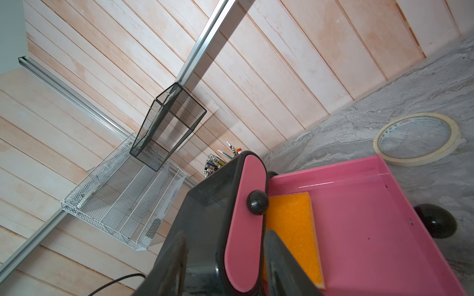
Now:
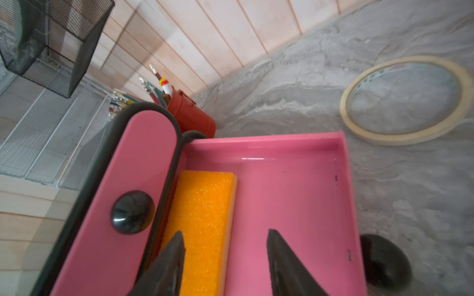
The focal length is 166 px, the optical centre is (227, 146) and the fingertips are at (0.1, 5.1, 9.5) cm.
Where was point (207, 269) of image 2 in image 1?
[307, 251]
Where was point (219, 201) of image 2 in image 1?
[303, 209]
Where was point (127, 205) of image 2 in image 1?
[256, 196]
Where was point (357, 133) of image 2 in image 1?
[393, 161]
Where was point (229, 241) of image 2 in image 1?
[316, 236]
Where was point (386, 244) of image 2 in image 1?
[432, 206]
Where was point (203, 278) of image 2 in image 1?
[305, 258]
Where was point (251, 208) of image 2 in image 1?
[328, 215]
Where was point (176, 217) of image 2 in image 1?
[271, 225]
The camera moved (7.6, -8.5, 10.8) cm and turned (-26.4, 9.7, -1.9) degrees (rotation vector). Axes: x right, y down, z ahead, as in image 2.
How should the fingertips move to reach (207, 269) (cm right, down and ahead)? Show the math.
In image 1: (307, 251)
Lens distortion: small
Without the rotation = (307, 251) rotated by (26.4, -9.7, 1.9) degrees = (264, 162)
Shift in y = 162 - 269 = -107 px
Pixels from centre = 162 - 146 = 16 px
Depth = (focal length * move down - pixels from centre * move ahead) / shift = (166 * (-8.5) - 16 * 10.8) / (-107) = (-1411 - 172.8) / (-107) = -1583.8 / (-107) = 14.8 cm
Right of the camera ~ -1.8 cm
Down from the camera ~ 10.3 cm
Offset = (right, down, depth) - fingertips = (-1.8, 10.3, 14.8) - (0.1, 5.1, 9.5) = (-1.9, 5.2, 5.3) cm
Is that point where the fingertips would close? no
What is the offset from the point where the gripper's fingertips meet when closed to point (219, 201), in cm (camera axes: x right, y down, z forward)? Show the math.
In image 1: (303, 209)
Lens distortion: small
Without the rotation = (303, 209) rotated by (26.4, -9.7, 1.9) degrees = (267, 130)
Shift in y = 130 - 201 = -71 px
Pixels from centre = 130 - 146 = -16 px
Depth = (focal length * move down - pixels from centre * move ahead) / shift = (166 * (-8.5) - (-16) * 10.8) / (-71) = (-1411 - (-172.8)) / (-71) = -1238.2 / (-71) = 17.4 cm
Right of the camera ~ -0.9 cm
Down from the camera ~ 5.5 cm
Offset = (right, down, depth) - fingertips = (-0.9, 5.5, 17.4) - (0.1, 5.1, 9.5) = (-1.0, 0.4, 7.9) cm
Is that point where the fingertips would close? no
